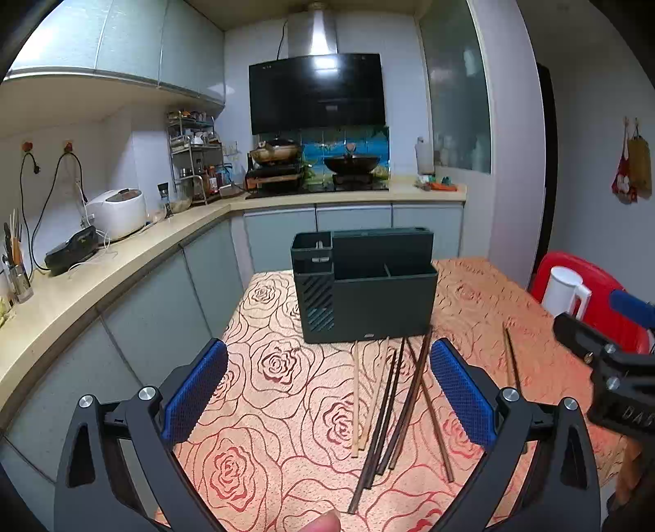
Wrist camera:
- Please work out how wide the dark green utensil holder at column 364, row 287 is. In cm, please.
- Around 20.6 centimeters
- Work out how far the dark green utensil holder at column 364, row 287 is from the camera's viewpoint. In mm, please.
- Around 351 millimeters
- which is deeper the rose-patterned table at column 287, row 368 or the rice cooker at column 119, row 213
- The rice cooker
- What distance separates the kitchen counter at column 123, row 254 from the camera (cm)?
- Around 60.8 centimeters
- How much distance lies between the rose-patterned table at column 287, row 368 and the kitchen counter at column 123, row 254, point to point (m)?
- Around 0.671 meters
